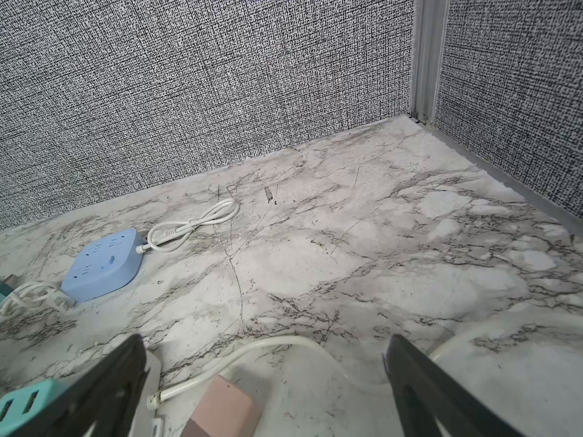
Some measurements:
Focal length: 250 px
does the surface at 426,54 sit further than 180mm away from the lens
Yep

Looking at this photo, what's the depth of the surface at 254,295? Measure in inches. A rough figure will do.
11in

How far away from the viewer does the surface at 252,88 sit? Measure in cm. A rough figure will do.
45cm

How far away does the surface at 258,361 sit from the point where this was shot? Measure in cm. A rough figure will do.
23cm

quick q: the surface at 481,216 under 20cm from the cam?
Nope

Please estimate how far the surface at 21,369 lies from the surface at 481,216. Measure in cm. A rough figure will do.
56cm

